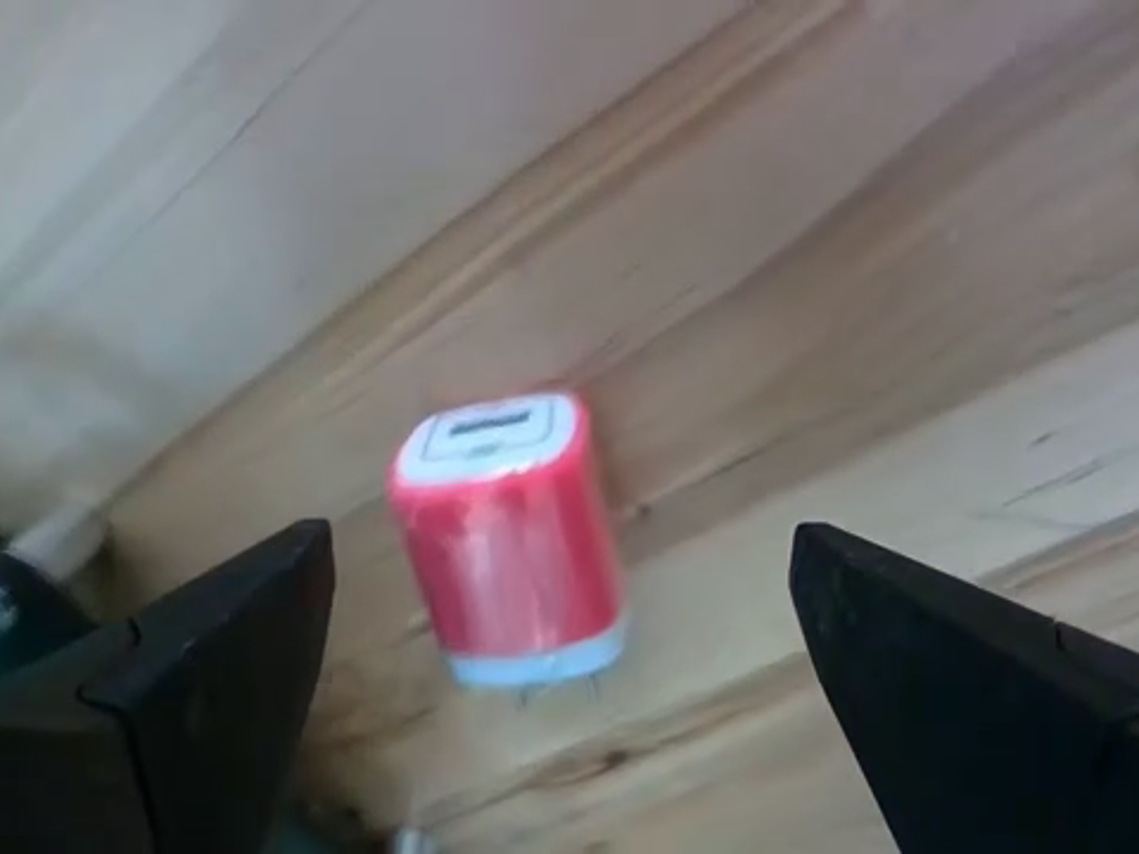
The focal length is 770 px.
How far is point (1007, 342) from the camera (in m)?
0.112
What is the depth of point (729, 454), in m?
0.125
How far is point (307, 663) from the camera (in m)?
0.095
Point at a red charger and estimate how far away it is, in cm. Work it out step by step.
Location: (497, 501)
Edges: (413, 564), (608, 524)
Size in the image = sqrt((608 - 413)**2 + (564 - 524)**2) = 199 px
True size ~ 2.8 cm
Distance = focal length * true size / size in the image = 770 * 2.8 / 199 = 10.8 cm
